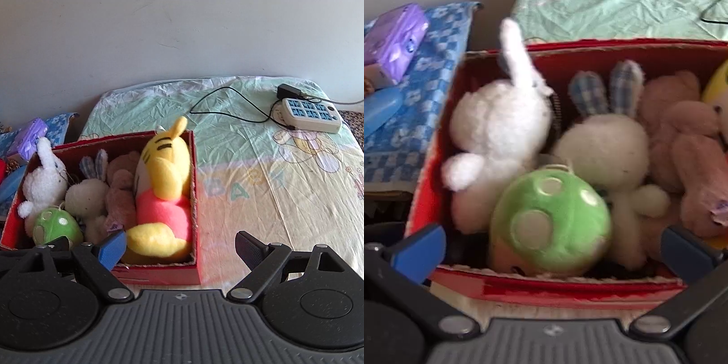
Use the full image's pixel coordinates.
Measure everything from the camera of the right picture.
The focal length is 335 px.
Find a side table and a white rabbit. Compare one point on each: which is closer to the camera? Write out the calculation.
Side table: at (412, 135), depth ≈ 42.4 cm
White rabbit: at (497, 135), depth ≈ 22.3 cm
Compare the depths: 22.3 < 42.4
Closer to the camera: white rabbit
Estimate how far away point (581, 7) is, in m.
0.51
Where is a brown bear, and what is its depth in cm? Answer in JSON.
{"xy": [685, 144], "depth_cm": 21.4}
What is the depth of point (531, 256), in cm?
18.7
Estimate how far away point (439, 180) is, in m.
0.23
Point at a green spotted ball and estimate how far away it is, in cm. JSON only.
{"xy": [550, 220], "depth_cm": 18.6}
